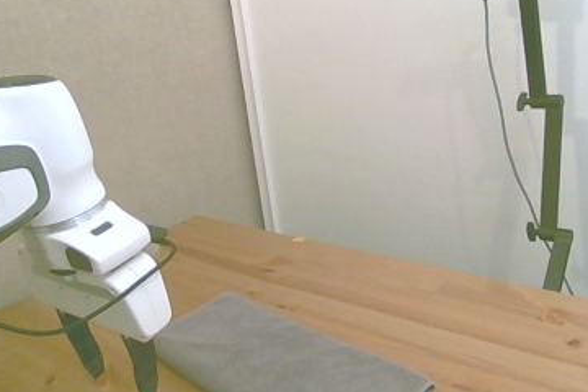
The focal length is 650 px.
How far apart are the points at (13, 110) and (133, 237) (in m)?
0.154
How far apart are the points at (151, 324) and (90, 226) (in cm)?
10.8
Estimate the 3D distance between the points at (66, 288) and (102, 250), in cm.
11.4
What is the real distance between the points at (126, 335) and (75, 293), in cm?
6.8
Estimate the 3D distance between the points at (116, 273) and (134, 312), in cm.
4.0
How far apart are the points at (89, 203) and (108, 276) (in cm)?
7.3
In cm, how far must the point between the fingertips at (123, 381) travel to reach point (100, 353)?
4.5
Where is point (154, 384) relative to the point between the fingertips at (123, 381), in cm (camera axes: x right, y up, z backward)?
4.0, 0.7, 2.9
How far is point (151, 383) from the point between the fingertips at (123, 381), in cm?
5.2
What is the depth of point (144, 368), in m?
0.661
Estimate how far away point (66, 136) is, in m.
0.587
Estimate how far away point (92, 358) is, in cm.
72.3
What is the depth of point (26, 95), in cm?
56.3
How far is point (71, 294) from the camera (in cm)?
66.2
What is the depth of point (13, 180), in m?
0.536
